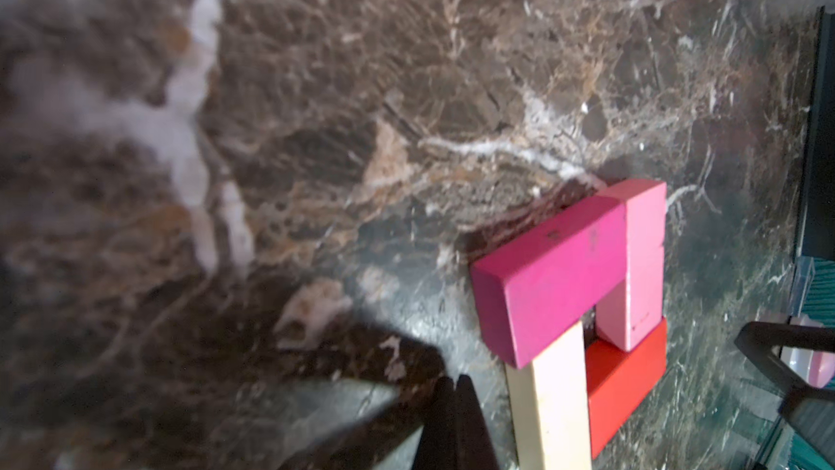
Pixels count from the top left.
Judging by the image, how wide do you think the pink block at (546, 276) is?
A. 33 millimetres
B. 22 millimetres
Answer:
A
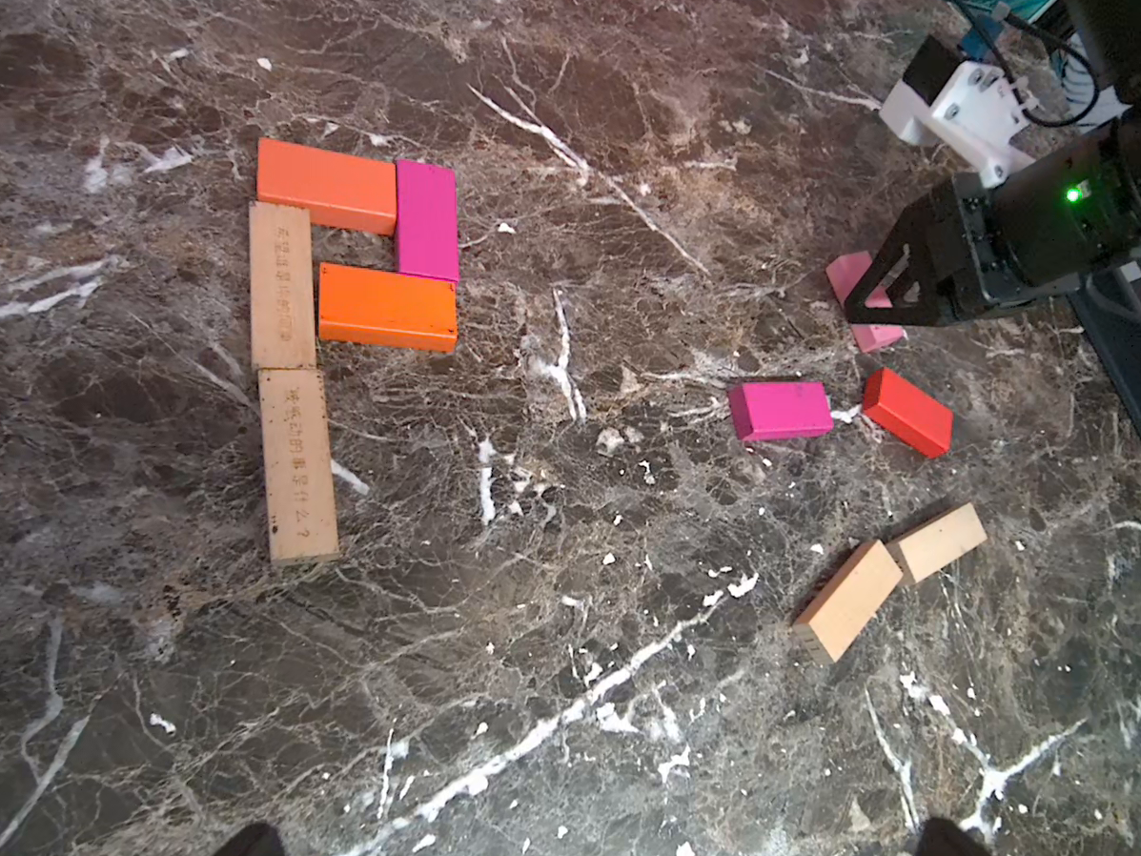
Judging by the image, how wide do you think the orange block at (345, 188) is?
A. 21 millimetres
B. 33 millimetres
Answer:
B
